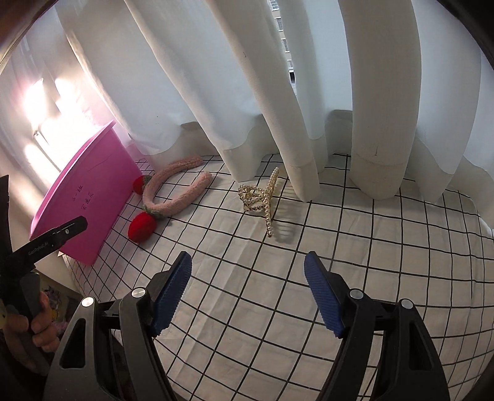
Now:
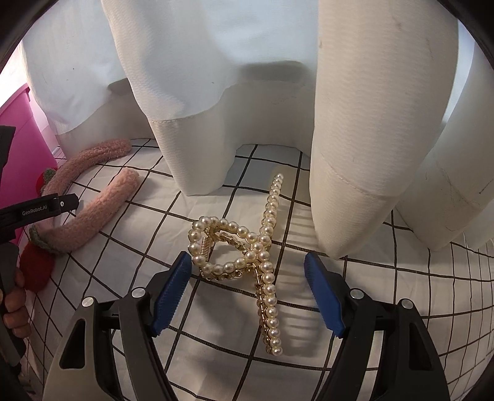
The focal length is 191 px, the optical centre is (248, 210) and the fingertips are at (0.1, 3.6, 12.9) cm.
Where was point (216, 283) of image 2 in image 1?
[250, 215]
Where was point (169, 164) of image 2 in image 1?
[229, 169]
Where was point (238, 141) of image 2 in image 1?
[261, 154]
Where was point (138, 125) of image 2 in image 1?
[204, 147]
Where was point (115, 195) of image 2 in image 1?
[200, 185]
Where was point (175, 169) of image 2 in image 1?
[232, 171]
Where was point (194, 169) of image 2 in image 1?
[240, 169]
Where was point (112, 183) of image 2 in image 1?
[197, 179]
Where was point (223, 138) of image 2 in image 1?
[252, 153]
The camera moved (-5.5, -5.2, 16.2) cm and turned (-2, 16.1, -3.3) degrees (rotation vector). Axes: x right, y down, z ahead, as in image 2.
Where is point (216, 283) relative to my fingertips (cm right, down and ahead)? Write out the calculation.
Match in image 1: (250, 215)
Lens distortion: small
With the camera's turn undone = (250, 215) rotated by (2, -16.1, 3.3) degrees = (195, 207)
Parallax in y = 207 − 283 = -76 px
Pixels from centre = 207 − 210 = -3 px
Depth = (focal length × move down − pixels from centre × move ahead) / parallax = (191 × (-5.2) − (-3) × 16.2) / (-76) = (-993.2 − (-48.6)) / (-76) = -944.6 / (-76) = 12.4 cm
Right of the camera ≈ -2.2 cm
Down from the camera ≈ 5.1 cm
From the fingertips = (right, down, depth) − fingertips = (-2.2, 5.1, 12.4) − (0.1, 3.6, 12.9) = (-2.3, 1.5, -0.5) cm
Between the fingers? maybe
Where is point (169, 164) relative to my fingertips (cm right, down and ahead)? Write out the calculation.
Match in image 1: (229, 169)
Lens distortion: small
With the camera's turn undone = (229, 169) rotated by (2, -16.1, 3.3) degrees = (174, 156)
Parallax in y = 156 − 164 = -8 px, too small to triangulate
Depth ≈ 13.7 cm
Right of the camera ≈ -6.2 cm
Down from the camera ≈ -3.6 cm
From the fingertips = (right, down, depth) − fingertips = (-6.2, -3.6, 13.7) − (0.1, 3.6, 12.9) = (-6.3, -7.2, 0.8) cm
Between the fingers? no
